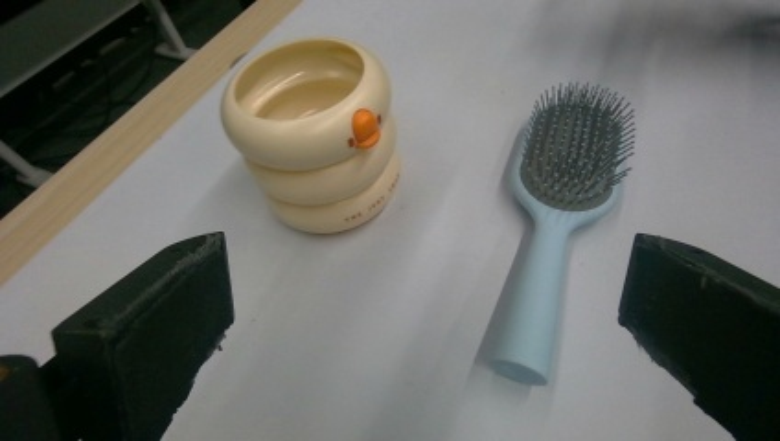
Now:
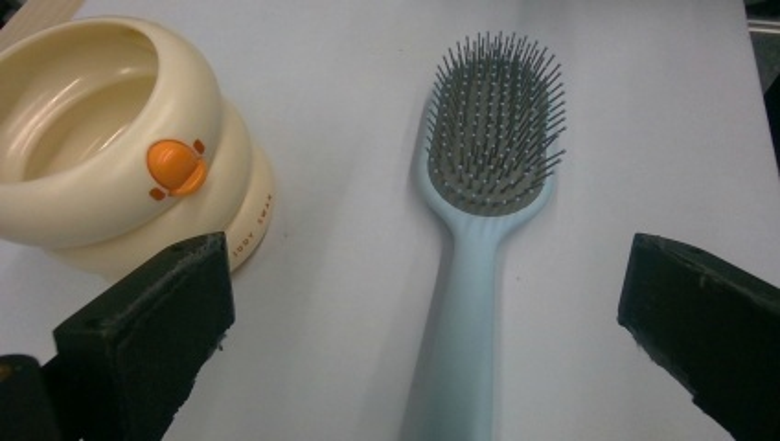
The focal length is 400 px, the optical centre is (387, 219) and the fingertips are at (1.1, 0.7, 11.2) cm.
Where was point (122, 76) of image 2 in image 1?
[322, 76]
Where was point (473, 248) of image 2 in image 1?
[548, 233]
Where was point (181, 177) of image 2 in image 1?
[365, 135]
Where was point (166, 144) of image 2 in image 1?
[364, 111]
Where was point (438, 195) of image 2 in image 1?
[526, 191]
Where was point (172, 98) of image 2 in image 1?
[367, 87]
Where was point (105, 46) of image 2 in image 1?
[321, 55]
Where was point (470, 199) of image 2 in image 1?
[551, 196]
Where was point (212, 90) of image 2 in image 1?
[388, 89]
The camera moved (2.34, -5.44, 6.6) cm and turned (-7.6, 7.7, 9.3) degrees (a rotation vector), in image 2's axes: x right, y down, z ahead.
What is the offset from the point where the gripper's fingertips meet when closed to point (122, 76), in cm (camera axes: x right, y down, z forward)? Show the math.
Same point in image 1: (322, 76)
Lens distortion: small
Without the rotation = (322, 76) rotated by (7.6, -7.7, -9.3) degrees = (230, 25)
Shift in x = 230 − 122 = 108 px
Pixels from centre = 230 − 387 = -157 px
Depth = (focal length × move right − pixels from centre × move ahead) / shift = (400 × 2.34 − (-157) × 6.6) / 108 = (936 − (-1036.2)) / 108 = 1972.2 / 108 = 18.3 cm
Right of the camera ≈ -12.3 cm
Down from the camera ≈ -6.7 cm
From the fingertips = (right, down, depth) − fingertips = (-12.3, -6.7, 18.3) − (1.1, 0.7, 11.2) = (-13.4, -7.4, 7.1) cm
Would closing now pinch that exact spot? no
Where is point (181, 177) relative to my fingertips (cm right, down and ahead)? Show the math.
Same point in image 1: (365, 135)
Lens distortion: small
Without the rotation = (365, 135) rotated by (7.6, -7.7, -9.3) degrees = (290, 85)
Shift in x = 290 − 181 = 109 px
Pixels from centre = 290 − 387 = -97 px
Depth = (focal length × move right − pixels from centre × move ahead) / shift = (400 × 2.34 − (-97) × 6.6) / 109 = (936 − (-640.2)) / 109 = 1576.2 / 109 = 14.5 cm
Right of the camera = (x − centre x) × depth / focal length = (181 − 387) × 14.5 / 400 = -7.5 cm
Down from the camera = (y − centre y) × depth / focal length = (177 − 219) × 14.5 / 400 = -1.5 cm
From the fingertips = (right, down, depth) − fingertips = (-7.5, -1.5, 14.5) − (1.1, 0.7, 11.2) = (-8.6, -2.2, 3.3) cm
Would closing now pinch that exact spot? no
